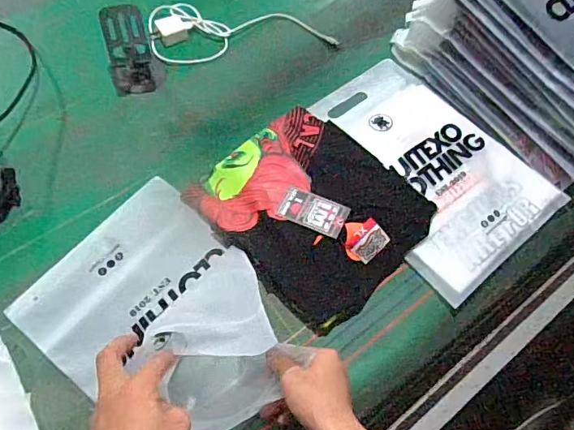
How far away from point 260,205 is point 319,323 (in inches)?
6.93

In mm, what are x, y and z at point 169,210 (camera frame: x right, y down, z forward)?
(-159, -6, 646)

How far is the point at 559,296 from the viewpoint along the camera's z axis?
578mm

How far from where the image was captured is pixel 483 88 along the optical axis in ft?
2.198

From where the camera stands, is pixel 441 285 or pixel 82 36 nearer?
pixel 441 285

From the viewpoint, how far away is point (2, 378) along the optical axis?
0.501 m

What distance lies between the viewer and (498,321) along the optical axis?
572 millimetres

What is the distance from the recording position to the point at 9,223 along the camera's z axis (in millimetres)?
650

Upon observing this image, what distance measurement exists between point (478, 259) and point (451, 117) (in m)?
0.234

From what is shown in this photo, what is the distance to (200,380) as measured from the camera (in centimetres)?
53.7

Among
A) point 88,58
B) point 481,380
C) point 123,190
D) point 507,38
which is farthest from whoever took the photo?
point 88,58

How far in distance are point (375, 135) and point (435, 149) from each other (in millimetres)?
90

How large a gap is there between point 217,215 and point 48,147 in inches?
11.23

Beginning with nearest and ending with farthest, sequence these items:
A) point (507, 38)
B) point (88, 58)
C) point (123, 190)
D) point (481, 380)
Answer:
point (481, 380)
point (507, 38)
point (123, 190)
point (88, 58)

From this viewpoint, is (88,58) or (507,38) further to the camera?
(88,58)

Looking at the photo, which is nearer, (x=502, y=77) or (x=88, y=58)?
(x=502, y=77)

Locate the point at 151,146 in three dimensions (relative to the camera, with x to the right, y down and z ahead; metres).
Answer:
(-0.201, -0.102, 0.711)

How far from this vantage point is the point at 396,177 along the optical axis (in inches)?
25.29

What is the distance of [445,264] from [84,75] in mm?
632

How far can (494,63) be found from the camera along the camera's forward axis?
63.8 centimetres

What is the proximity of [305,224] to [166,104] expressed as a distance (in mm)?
313

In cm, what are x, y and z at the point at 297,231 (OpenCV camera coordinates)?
(1.5, 2.2, 61.1)

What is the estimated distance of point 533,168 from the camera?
0.653 metres
